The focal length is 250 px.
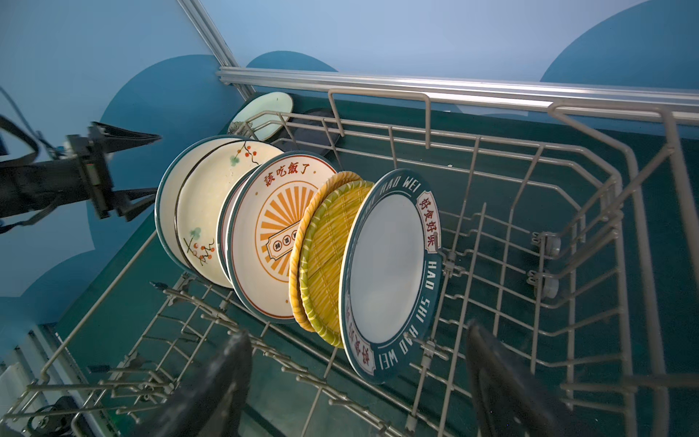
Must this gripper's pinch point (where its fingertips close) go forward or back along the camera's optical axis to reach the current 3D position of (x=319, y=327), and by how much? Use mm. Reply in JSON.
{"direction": "forward", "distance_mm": 144}

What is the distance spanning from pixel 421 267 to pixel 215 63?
770 mm

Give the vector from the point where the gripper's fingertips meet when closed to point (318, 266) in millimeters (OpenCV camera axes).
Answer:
(-33, 14, 159)

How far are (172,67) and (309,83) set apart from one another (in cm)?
36.0

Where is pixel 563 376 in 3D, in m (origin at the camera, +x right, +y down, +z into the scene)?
(0.228, 0.179, 0.264)

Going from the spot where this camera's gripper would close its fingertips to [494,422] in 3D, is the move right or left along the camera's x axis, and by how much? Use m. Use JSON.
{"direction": "right", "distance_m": 0.046}

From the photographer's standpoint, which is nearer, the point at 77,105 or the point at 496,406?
the point at 496,406

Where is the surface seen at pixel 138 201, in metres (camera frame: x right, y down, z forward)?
(-0.339, 0.003, 0.390)

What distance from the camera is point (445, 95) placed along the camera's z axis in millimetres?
457

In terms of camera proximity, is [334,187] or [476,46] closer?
[334,187]

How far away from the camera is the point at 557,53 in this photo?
378mm

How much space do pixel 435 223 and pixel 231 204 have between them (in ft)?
0.831

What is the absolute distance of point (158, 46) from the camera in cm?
58.8

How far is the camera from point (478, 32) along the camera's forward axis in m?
0.403

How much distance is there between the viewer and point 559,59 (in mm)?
382

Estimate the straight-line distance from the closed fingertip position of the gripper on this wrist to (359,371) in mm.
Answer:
136

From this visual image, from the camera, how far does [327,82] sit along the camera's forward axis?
22.12 inches

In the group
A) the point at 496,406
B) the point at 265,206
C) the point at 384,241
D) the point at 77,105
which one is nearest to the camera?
the point at 496,406

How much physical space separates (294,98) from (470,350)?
685 millimetres

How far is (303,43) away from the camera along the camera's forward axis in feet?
1.886

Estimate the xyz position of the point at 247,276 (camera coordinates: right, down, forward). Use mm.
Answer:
(-113, 78, 264)

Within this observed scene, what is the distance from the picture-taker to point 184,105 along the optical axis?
663 millimetres

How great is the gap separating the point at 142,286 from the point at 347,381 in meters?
0.458

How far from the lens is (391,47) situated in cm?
48.9

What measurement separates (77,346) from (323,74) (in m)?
0.708

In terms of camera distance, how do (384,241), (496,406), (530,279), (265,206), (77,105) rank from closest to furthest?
(496,406), (384,241), (265,206), (530,279), (77,105)
